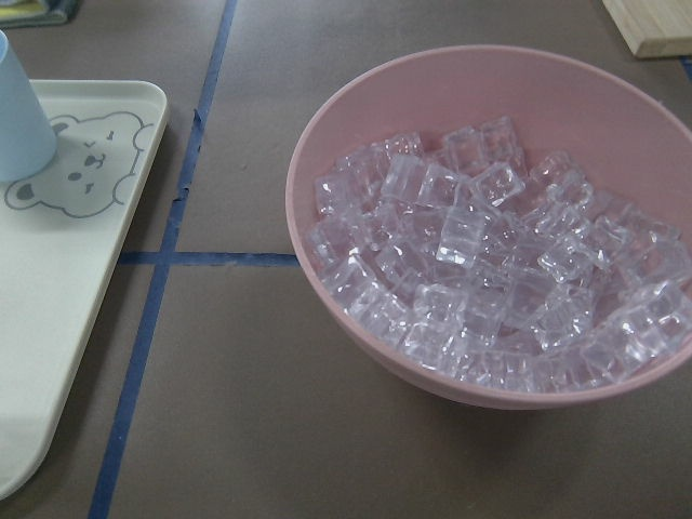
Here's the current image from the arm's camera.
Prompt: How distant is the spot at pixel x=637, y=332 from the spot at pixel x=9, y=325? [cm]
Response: 34.5 cm

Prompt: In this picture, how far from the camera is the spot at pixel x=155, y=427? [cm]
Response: 27.4 cm

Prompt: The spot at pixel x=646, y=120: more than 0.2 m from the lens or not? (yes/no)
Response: yes

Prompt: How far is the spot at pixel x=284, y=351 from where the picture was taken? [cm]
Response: 29.5 cm

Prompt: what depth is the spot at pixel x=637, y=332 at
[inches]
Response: 8.6 in

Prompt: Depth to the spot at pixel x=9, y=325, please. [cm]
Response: 30.6 cm

